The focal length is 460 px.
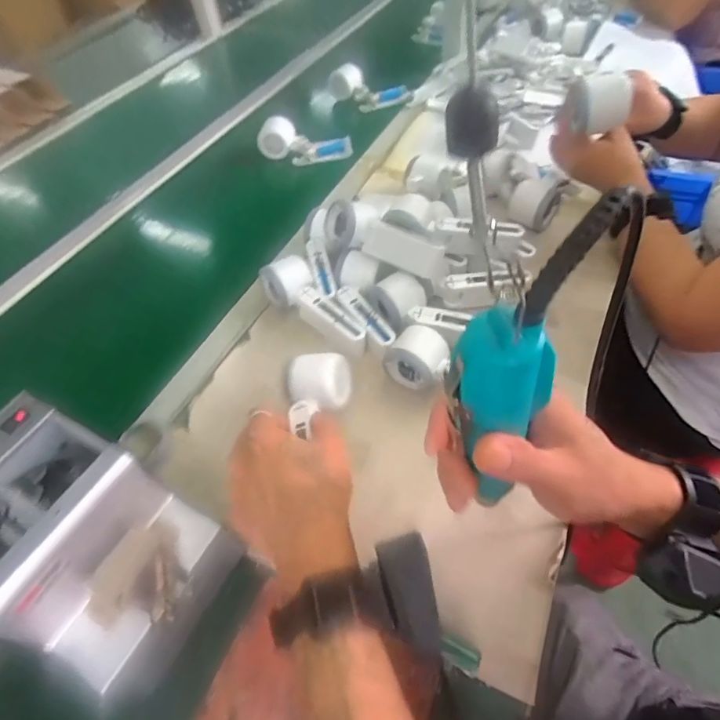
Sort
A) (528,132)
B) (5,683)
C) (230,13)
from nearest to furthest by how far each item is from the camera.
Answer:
1. (5,683)
2. (528,132)
3. (230,13)

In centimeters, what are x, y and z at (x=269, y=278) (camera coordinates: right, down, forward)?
(-10.9, -9.9, 55.2)

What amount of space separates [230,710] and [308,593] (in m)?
0.121

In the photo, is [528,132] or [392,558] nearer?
[392,558]

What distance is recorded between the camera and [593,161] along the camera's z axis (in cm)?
55.2

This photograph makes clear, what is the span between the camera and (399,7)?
41.00 inches

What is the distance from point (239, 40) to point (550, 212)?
1.076m

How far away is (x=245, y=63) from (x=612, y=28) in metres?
0.952

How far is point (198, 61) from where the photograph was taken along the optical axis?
133.1 centimetres

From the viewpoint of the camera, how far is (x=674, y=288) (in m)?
0.547

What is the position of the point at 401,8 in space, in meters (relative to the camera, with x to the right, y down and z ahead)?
(0.094, -0.802, 1.043)

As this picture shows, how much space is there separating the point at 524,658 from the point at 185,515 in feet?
0.941

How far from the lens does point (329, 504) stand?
311mm

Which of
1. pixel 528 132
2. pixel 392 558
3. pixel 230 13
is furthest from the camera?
pixel 230 13

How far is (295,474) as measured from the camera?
1.038 ft

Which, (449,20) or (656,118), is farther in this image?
(449,20)

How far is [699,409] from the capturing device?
24.35 inches

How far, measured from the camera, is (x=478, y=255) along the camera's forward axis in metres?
0.555

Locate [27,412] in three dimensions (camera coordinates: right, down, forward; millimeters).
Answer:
(-247, 39, 340)

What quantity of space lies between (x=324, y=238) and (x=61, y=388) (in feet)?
1.920

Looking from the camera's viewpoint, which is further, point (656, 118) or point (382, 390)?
point (656, 118)

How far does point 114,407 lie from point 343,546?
75.4cm

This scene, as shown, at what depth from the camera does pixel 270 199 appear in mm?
1165
